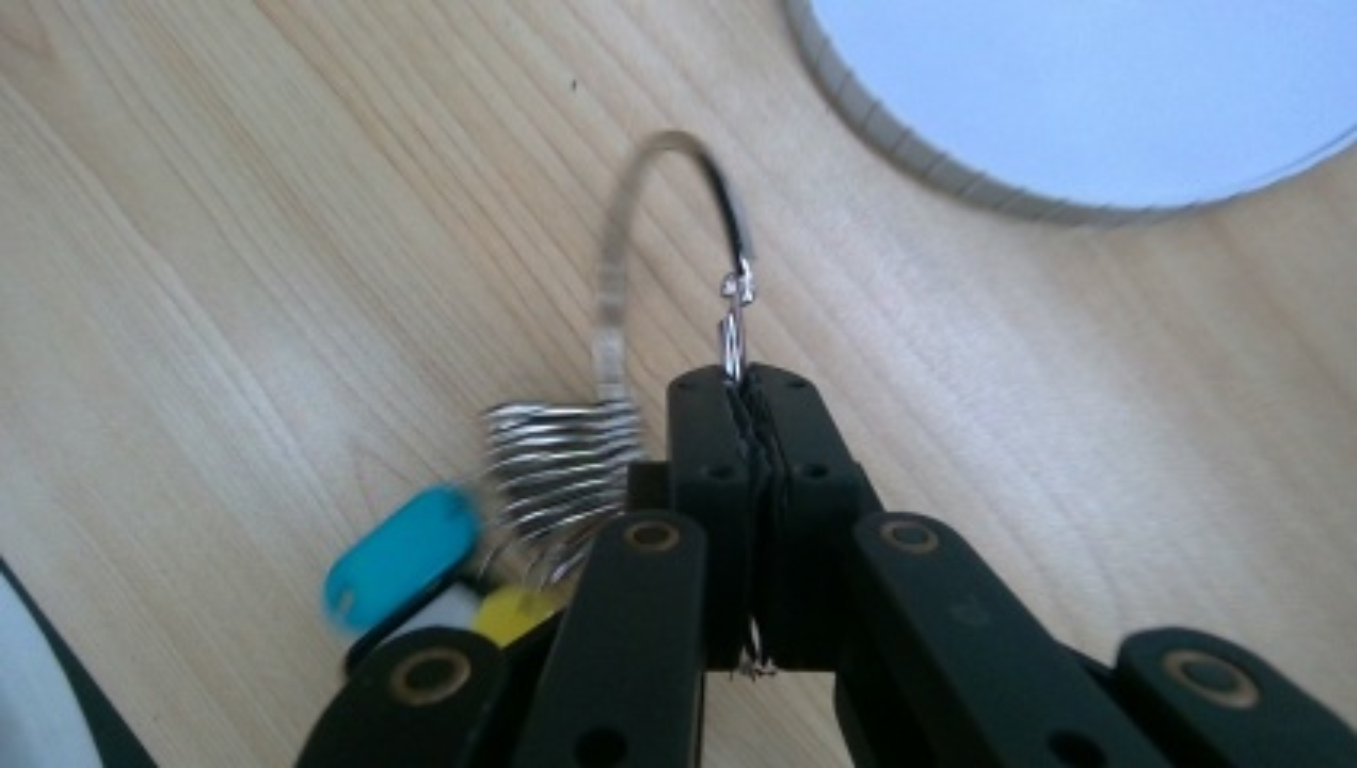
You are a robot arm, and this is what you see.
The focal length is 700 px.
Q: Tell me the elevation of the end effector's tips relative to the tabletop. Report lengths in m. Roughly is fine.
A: 0.07m.
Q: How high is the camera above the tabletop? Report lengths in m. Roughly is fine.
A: 0.18m.
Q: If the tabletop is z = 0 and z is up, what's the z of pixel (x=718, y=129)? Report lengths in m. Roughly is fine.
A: 0.00m.
